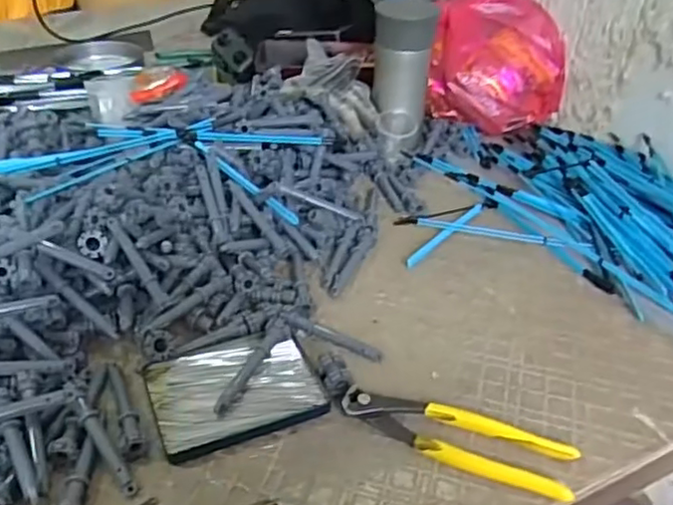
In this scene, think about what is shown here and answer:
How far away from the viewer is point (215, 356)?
0.524 m

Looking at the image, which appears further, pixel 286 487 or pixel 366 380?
pixel 366 380

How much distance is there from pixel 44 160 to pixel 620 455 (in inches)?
24.02

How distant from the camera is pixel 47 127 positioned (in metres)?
0.775

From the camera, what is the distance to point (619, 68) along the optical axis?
0.776 meters

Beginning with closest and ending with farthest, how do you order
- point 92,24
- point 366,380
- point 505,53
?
point 366,380 → point 505,53 → point 92,24

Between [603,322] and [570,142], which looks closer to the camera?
[603,322]

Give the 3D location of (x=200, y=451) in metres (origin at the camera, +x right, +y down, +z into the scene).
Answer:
(-0.098, 0.144, 0.453)

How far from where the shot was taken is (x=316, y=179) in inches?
26.99

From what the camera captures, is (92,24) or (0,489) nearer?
(0,489)

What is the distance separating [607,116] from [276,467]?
607 millimetres

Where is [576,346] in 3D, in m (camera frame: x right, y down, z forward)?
(0.205, 0.080, 0.552)

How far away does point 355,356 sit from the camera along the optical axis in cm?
52.5

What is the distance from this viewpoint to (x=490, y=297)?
1.970 ft

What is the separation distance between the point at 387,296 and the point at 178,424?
8.94 inches

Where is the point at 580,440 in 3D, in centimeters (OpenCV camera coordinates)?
(17.9, 13.8, 47.0)

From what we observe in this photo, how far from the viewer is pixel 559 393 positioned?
507 mm

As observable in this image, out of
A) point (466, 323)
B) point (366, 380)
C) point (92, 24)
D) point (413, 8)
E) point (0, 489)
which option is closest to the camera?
point (0, 489)

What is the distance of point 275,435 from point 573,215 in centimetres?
40.1

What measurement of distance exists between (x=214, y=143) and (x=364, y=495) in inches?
15.92

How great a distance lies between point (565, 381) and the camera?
1.695ft

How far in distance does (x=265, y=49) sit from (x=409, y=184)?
1.033ft

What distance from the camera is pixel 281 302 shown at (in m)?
0.559
